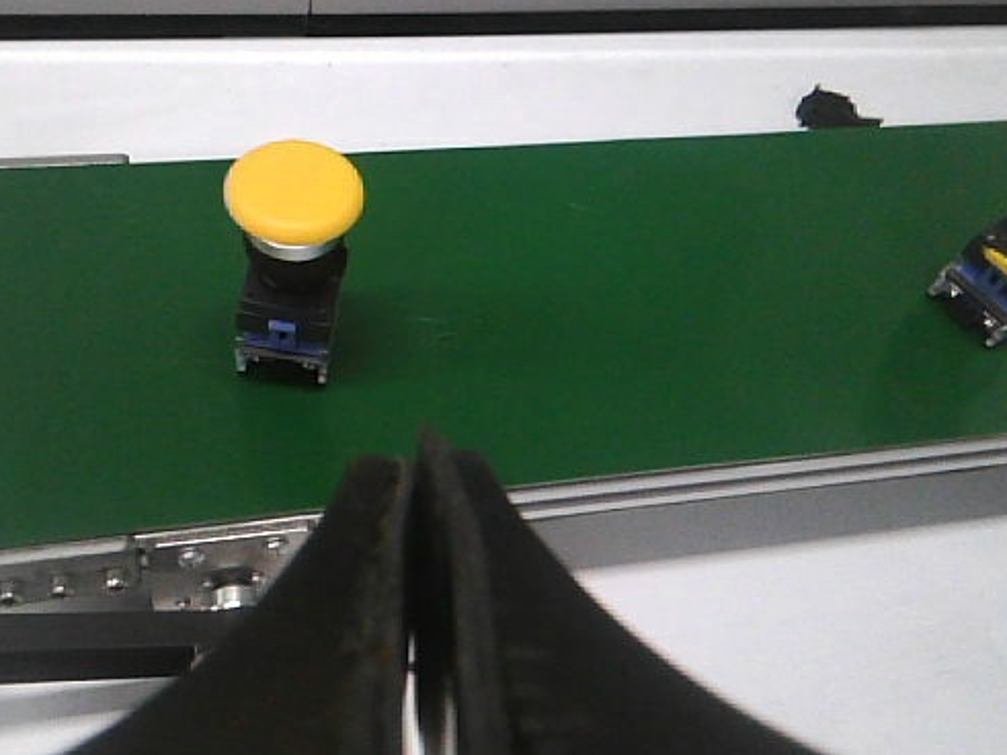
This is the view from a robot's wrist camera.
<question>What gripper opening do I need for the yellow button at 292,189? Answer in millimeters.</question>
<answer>It measures about 37 millimeters.</answer>
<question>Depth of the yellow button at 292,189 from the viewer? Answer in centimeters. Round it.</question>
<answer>The camera is 27 centimeters from the yellow button at 292,189.</answer>
